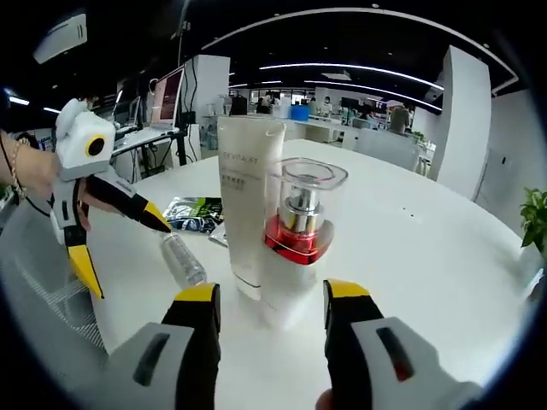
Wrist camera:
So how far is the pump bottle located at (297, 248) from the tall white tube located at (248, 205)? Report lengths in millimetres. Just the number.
51
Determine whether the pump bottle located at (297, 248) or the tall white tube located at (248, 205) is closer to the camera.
pump bottle
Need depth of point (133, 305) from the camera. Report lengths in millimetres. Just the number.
149
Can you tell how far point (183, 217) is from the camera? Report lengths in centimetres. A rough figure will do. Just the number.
32
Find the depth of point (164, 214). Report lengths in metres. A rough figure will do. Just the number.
0.32
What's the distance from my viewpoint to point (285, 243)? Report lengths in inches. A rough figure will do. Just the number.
4
